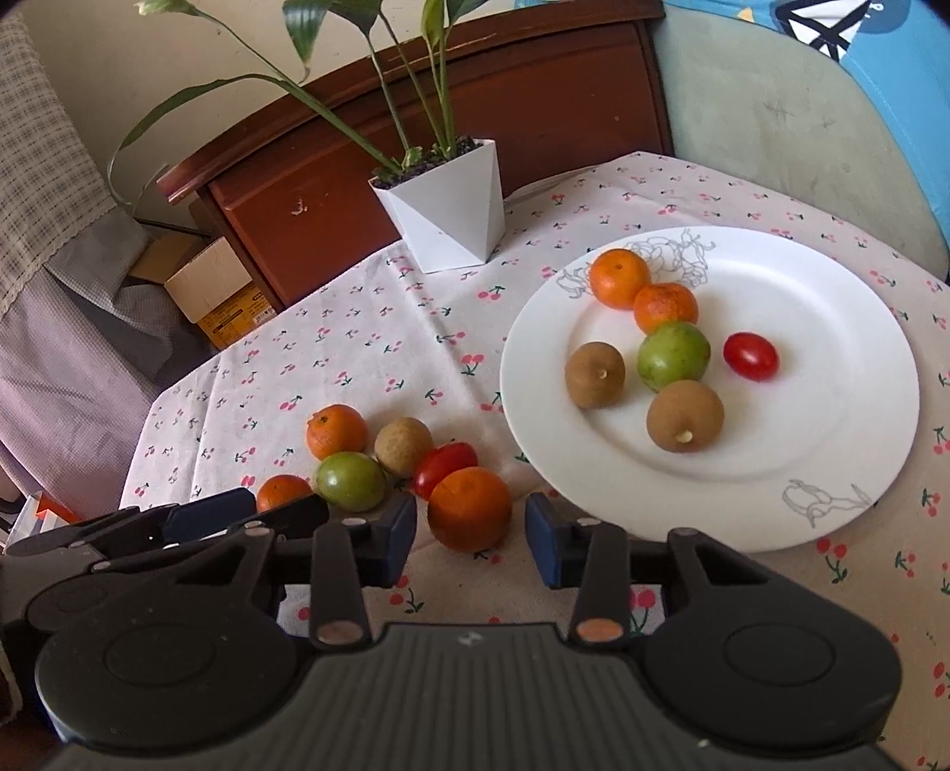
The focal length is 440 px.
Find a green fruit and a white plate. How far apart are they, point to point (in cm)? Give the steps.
Green fruit: at (351, 481), depth ≈ 18.5 cm
White plate: at (830, 451), depth ≈ 12.5 cm
Difference in the image plane ≈ 18.8 cm
Depth difference = 18.5 − 12.5 = 6.0 cm
Straight-line distance = √(difference in the image plane² + depth difference²) = √(18.8² + 6.0²) = 19.7 cm
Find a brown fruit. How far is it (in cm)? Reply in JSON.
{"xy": [404, 446], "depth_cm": 19.1}
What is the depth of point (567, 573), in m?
0.093
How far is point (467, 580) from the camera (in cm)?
15.9
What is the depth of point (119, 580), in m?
0.095
